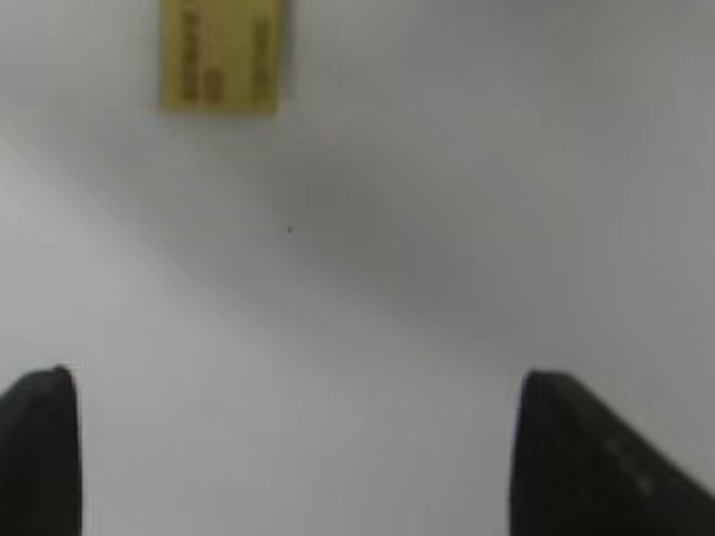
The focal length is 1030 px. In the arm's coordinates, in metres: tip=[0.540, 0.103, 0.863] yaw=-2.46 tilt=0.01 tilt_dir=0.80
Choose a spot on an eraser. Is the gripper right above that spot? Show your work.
Eraser: at (223, 19)
Going straight down, the gripper lands at: (291, 202)
Gap right in the image ≈ -0.012 m
Gap up in the image ≈ 0.037 m
Image right, in the arm's axes = (cos(yaw), sin(yaw)) = (cos(-2.46), sin(-2.46)) = (-0.777, -0.630)
Image up, in the arm's axes = (-sin(yaw), cos(yaw)) = (0.630, -0.777)
Move = gap right × image right + gap up × image up = -0.012 × (-0.777, -0.630) + 0.037 × (0.630, -0.777) = (0.033, -0.021) m
New position = tip + move = (0.540, 0.103) + (0.033, -0.021) = (0.573, 0.082) m
Distance to move = √(0.033² + (-0.021)²) = 0.039 m
Lined up (within 0.02 m)? 0.039 ≥ 0.02, so no
